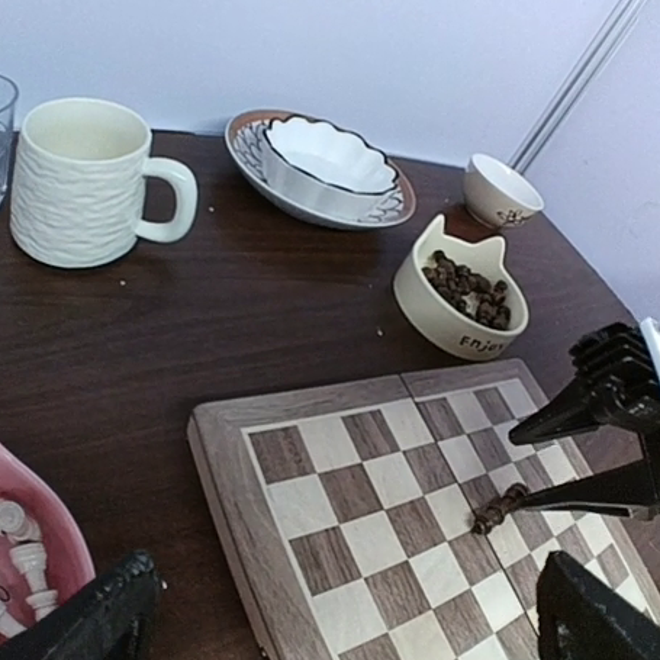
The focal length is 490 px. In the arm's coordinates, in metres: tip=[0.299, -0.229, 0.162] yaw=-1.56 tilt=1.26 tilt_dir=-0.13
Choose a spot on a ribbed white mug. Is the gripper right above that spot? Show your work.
Ribbed white mug: at (84, 163)
Going straight down, the gripper lands at: (218, 658)
Error right in the picture ≈ -0.144 m
Error up in the picture ≈ 0.215 m
Picture right, in the arm's axes = (cos(yaw), sin(yaw)) = (cos(-1.56), sin(-1.56)) = (0.011, -1.000)
Picture up, in the arm's axes = (-sin(yaw), cos(yaw)) = (1.000, 0.011)
Move = error right · picture right + error up · picture up = -0.144 · (0.011, -1.000) + 0.215 · (1.000, 0.011) = (0.213, 0.146) m
Goal = tip + move = (0.299, -0.229) + (0.213, 0.146) = (0.512, -0.083) m
Length of the move = √(0.213² + 0.146²) = 0.258 m
Lined up (within 0.02 m)? 0.258 ≥ 0.02, so no
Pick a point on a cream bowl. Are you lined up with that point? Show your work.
Cream bowl: at (438, 322)
Going straight down, the gripper lands at: (218, 658)
Error right in the picture ≈ 0.134 m
Error up in the picture ≈ 0.265 m
Picture right, in the arm's axes = (cos(yaw), sin(yaw)) = (cos(-1.56), sin(-1.56)) = (0.011, -1.000)
Picture up, in the arm's axes = (-sin(yaw), cos(yaw)) = (1.000, 0.011)
Move = error right · picture right + error up · picture up = 0.134 · (0.011, -1.000) + 0.265 · (1.000, 0.011) = (0.266, -0.131) m
Goal = tip + move = (0.299, -0.229) + (0.266, -0.131) = (0.565, -0.360) m
Length of the move = √(0.266² + (-0.131)²) = 0.297 m
Lined up (within 0.02 m)? 0.297 ≥ 0.02, so no
